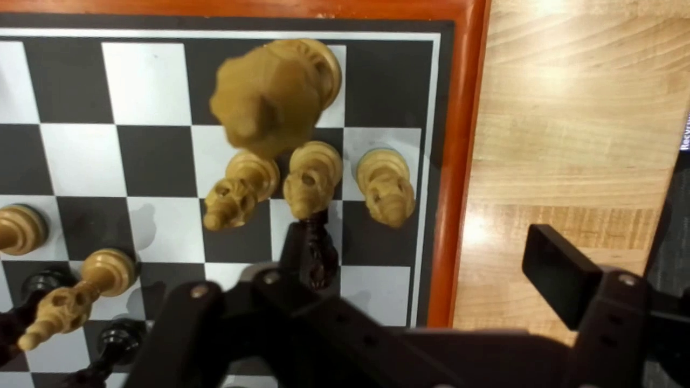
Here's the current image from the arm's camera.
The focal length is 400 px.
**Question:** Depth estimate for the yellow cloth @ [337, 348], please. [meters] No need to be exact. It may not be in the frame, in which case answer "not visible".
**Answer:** not visible

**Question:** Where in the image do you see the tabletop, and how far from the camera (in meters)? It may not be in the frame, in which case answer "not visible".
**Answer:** [560, 134], 0.23 meters

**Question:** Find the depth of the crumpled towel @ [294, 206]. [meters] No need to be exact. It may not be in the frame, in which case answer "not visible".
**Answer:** not visible

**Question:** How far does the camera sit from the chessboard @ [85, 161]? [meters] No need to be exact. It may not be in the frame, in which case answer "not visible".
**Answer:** Around 0.22 meters.

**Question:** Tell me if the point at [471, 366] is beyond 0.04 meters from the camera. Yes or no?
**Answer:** Yes.

